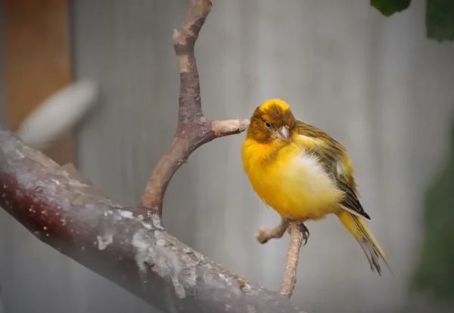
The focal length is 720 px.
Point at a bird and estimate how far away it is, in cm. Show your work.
Pixel: (305, 174)
Opposite edges: (252, 115), (390, 268)
Size in the image = sqrt((390 - 252)^2 + (268 - 115)^2) = 206 px
Actual size: about 11.2 cm
Distance = focal length * actual size / size in the image = 720 * 11.2 / 206 = 39.1 cm
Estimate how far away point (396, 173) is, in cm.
43.6
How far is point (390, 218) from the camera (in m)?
0.435
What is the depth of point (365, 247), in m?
0.420
